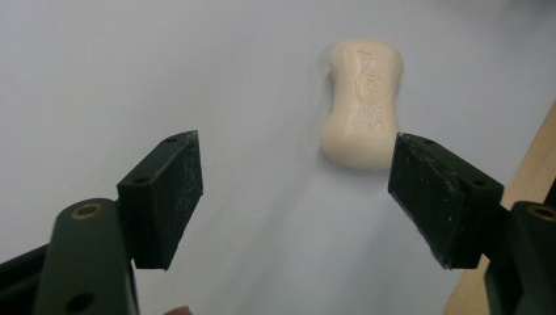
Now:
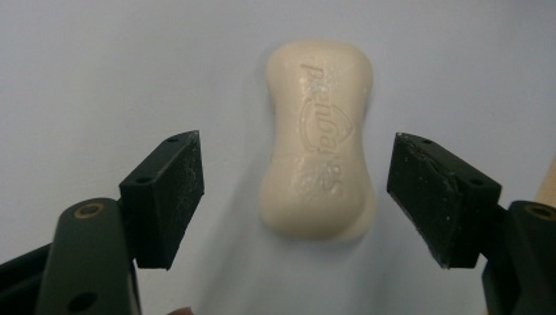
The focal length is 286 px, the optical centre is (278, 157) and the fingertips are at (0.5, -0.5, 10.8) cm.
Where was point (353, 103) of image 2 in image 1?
[390, 76]
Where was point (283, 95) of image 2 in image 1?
[344, 67]
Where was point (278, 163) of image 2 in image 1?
[339, 109]
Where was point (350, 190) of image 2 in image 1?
[387, 129]
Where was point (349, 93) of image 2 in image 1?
[389, 70]
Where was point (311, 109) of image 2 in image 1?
[363, 77]
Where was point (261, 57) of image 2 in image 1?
[323, 50]
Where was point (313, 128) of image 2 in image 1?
[364, 88]
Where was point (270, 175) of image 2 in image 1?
[331, 117]
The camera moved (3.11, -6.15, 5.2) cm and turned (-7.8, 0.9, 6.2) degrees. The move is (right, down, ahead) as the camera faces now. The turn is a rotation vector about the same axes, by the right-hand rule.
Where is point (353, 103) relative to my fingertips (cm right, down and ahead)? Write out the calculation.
Same point in image 1: (390, 76)
Lens distortion: small
Corrected for the turn = (390, 76) rotated by (7.8, -0.9, -6.2) degrees = (379, 20)
Shift in y = 20 − 103 = -83 px
Pixels from centre = 20 − 157 = -137 px
Depth = (focal length × move down − pixels from centre × move ahead) ÷ shift = (286 × (-6.15) − (-137) × 5.2) ÷ (-83) = (-1758.9 − (-712.4)) ÷ (-83) = -1046.5 ÷ (-83) = 12.6 cm
Right of the camera = (x − centre x) × depth ÷ focal length = (353 − 278) × 12.6 ÷ 286 = 3.3 cm
Down from the camera = (y − centre y) × depth ÷ focal length = (103 − 157) × 12.6 ÷ 286 = -2.4 cm
From the fingertips = (right, down, depth) − fingertips = (3.3, -2.4, 12.6) − (0.5, -0.5, 10.8) = (2.8, -1.9, 1.8) cm
Would closing now pinch that exact spot? no
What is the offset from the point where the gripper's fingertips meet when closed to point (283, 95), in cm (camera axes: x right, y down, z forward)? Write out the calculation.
Same point in image 1: (344, 67)
Lens distortion: small
Corrected for the turn = (344, 67) rotated by (7.8, -0.9, -6.2) degrees = (330, 16)
Shift in y = 16 − 95 = -79 px
Pixels from centre = 16 − 157 = -141 px
Depth = (focal length × move down − pixels from centre × move ahead) ÷ shift = (286 × (-6.15) − (-141) × 5.2) ÷ (-79) = (-1758.9 − (-733.2)) ÷ (-79) = -1025.7 ÷ (-79) = 13.0 cm
Right of the camera = (x − centre x) × depth ÷ focal length = (283 − 278) × 13.0 ÷ 286 = 0.2 cm
Down from the camera = (y − centre y) × depth ÷ focal length = (95 − 157) × 13.0 ÷ 286 = -2.8 cm
From the fingertips = (right, down, depth) − fingertips = (0.2, -2.8, 13.0) − (0.5, -0.5, 10.8) = (-0.3, -2.3, 2.2) cm
Would closing now pinch that exact spot? no
